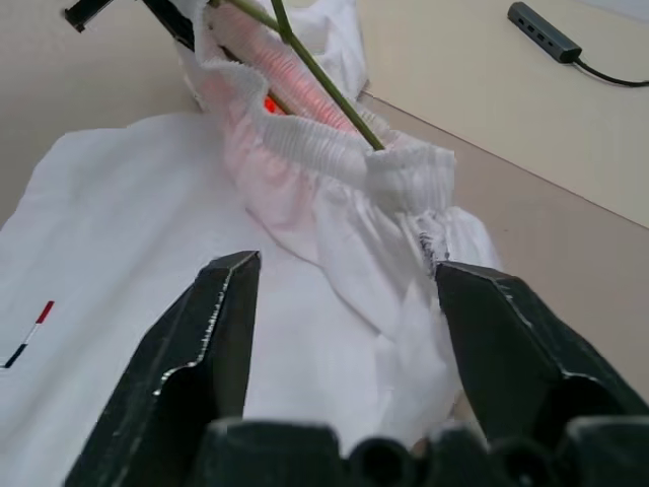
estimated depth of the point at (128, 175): 281 mm
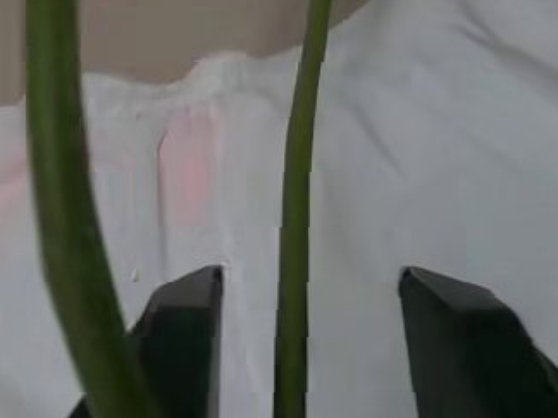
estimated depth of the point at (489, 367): 73 mm
